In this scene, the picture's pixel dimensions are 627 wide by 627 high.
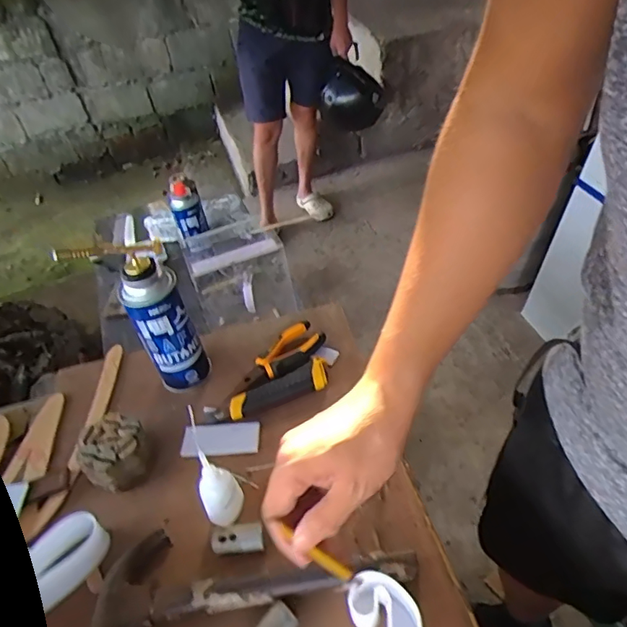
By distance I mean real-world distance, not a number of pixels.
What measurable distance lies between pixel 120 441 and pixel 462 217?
428mm

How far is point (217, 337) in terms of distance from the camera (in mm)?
720

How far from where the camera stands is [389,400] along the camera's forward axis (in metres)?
0.364

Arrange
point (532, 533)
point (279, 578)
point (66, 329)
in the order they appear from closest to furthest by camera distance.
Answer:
point (279, 578), point (532, 533), point (66, 329)

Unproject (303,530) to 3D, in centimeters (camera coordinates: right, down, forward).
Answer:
(-0.7, 15.5, 36.5)

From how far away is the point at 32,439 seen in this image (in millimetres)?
637

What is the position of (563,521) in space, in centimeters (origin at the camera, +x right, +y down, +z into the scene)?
(21.9, 18.3, 44.9)

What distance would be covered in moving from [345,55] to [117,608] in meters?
1.971

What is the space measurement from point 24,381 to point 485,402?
1.391 metres

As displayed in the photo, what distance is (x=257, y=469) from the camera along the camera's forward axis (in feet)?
1.891

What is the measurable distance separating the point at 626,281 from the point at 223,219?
44.15 inches

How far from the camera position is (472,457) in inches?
56.39

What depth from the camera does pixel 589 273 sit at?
1.080ft

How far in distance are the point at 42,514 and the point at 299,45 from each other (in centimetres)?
176.0

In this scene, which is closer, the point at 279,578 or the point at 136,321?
the point at 279,578

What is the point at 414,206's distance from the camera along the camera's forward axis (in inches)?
88.88

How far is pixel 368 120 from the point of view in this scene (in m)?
2.059

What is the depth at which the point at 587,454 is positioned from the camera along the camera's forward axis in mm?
421

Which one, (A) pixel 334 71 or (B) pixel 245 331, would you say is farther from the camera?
(A) pixel 334 71

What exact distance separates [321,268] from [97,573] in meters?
1.679

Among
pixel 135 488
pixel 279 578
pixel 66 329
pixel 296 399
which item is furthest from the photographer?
pixel 66 329

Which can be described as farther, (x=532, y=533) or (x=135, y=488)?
(x=135, y=488)

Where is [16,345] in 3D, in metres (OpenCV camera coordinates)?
(-0.986, 0.107, 1.702)
